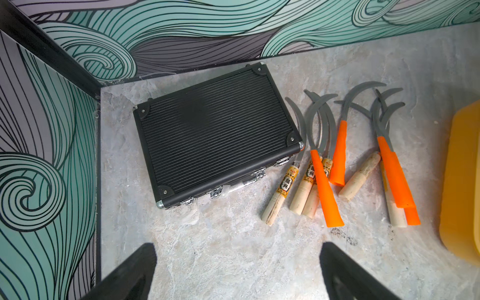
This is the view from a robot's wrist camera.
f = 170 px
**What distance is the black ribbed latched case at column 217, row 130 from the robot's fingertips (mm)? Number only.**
256

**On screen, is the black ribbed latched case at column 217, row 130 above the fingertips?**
yes

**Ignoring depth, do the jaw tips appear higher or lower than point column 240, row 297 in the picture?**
higher

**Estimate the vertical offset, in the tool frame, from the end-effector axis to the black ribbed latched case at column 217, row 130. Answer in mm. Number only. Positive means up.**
-25

